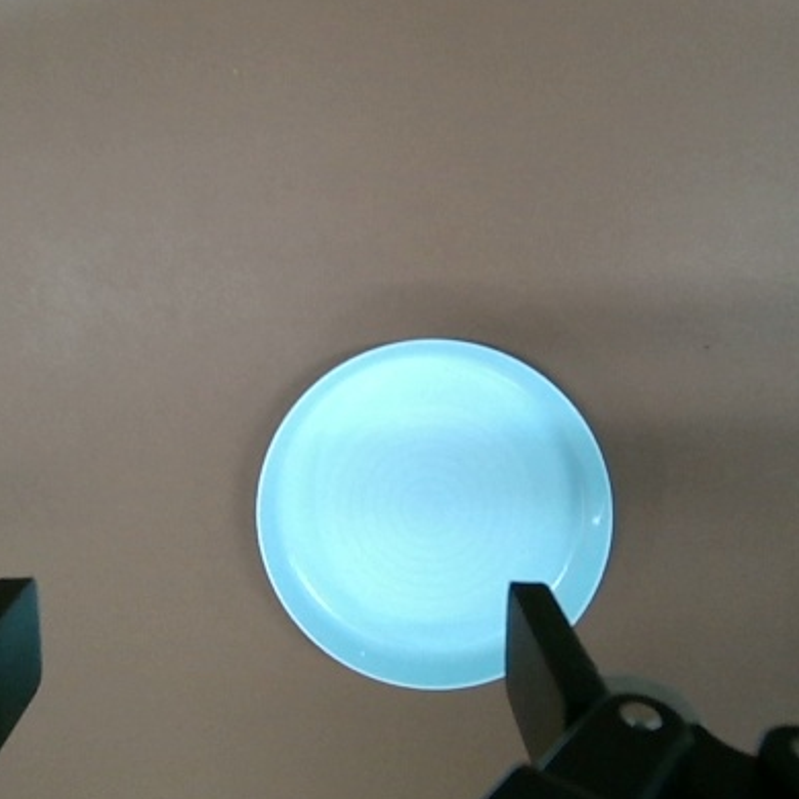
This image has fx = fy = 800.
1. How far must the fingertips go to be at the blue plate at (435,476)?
27.6 cm
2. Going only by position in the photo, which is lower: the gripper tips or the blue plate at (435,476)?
the gripper tips
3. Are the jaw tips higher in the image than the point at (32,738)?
yes
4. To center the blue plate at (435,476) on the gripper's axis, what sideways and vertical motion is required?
7.1 cm right, 4.2 cm down
